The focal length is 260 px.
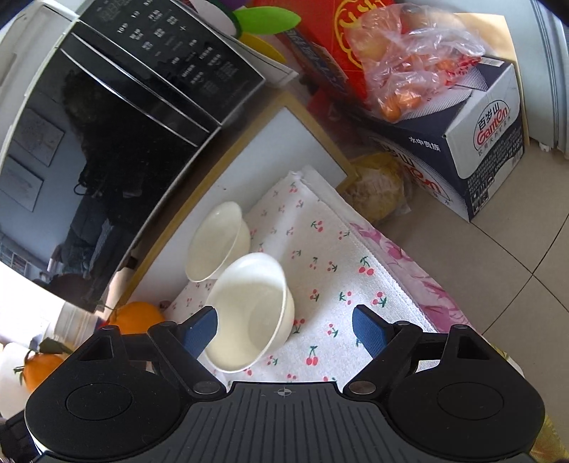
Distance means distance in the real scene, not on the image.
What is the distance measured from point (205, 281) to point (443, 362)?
0.361m

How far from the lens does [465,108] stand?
0.296 metres

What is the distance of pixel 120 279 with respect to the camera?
0.454 metres

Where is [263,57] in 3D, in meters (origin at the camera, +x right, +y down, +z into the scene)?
(-0.028, -0.243, 0.281)

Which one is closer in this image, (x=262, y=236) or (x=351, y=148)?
(x=262, y=236)

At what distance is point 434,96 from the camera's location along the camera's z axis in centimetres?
33.3

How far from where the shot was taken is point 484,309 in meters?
0.371

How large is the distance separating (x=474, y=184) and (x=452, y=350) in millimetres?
459

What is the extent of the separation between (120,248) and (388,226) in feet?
1.799

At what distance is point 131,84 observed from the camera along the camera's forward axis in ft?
0.700

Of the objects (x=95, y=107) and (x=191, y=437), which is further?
(x=95, y=107)

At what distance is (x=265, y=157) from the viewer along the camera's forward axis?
1.221 ft

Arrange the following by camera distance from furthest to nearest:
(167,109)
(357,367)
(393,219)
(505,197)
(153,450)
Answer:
(393,219)
(505,197)
(167,109)
(357,367)
(153,450)

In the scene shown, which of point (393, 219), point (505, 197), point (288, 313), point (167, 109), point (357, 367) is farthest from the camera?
point (393, 219)

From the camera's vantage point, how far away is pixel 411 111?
14.10 inches

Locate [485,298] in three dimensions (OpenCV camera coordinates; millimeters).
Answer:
(366, 96, 377)

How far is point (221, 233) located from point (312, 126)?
0.207m

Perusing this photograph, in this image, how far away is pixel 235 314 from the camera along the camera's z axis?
0.922 ft

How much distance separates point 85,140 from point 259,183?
0.259 meters

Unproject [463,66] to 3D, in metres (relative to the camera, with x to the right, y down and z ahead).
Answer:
(0.290, -0.293, 0.284)

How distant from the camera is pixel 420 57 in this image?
297 millimetres

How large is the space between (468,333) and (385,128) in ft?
1.479

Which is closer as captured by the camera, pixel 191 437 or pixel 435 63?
pixel 191 437
